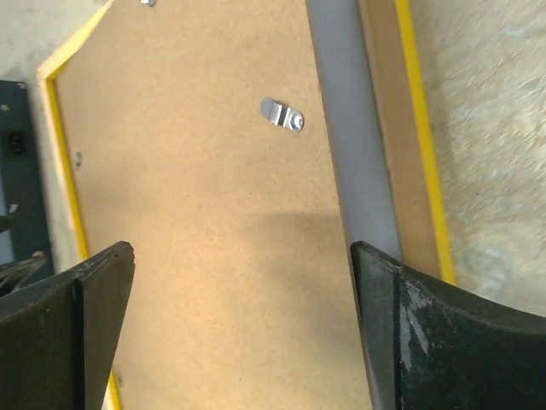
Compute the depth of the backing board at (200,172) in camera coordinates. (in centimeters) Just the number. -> 22.0
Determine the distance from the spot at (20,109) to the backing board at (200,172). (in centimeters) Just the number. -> 31.8
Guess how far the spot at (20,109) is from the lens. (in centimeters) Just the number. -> 40.2
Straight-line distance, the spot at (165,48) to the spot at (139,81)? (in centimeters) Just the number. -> 3.8
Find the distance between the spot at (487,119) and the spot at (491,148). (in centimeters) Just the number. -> 1.2
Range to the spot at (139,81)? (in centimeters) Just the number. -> 24.9
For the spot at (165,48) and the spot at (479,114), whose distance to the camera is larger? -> spot at (165,48)
